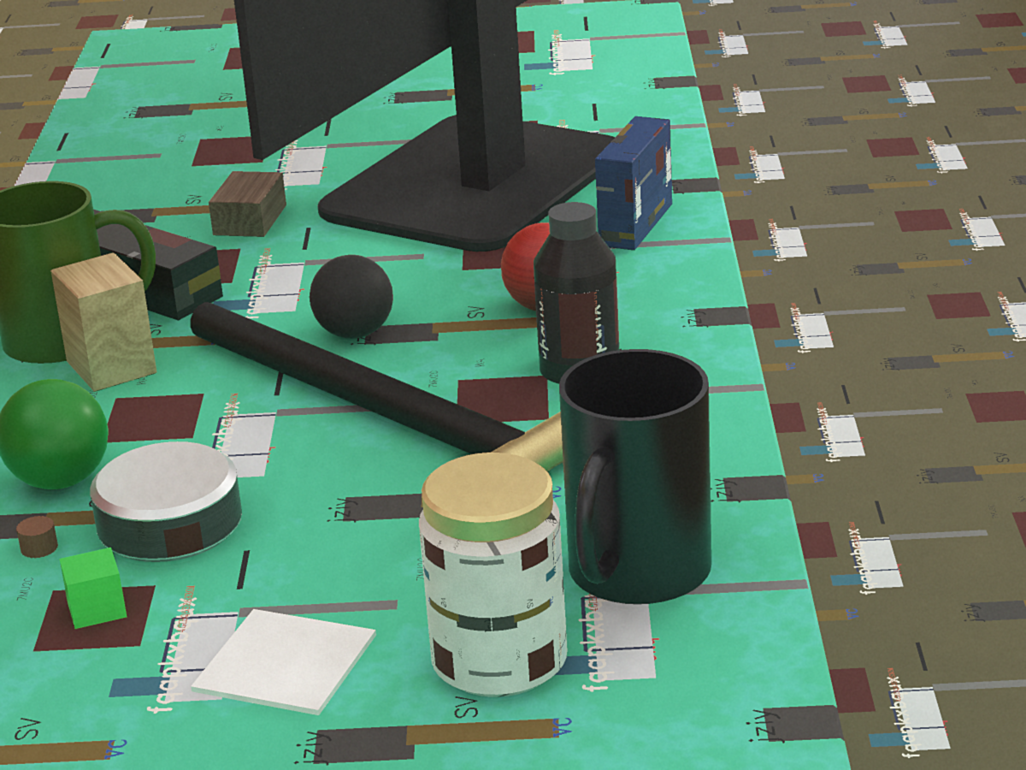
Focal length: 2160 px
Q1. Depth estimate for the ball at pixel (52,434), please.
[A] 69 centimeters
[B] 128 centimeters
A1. [B] 128 centimeters

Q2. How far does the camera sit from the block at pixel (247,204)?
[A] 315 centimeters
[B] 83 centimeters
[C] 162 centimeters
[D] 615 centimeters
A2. [C] 162 centimeters

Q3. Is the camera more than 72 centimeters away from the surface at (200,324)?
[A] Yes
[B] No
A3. [A] Yes

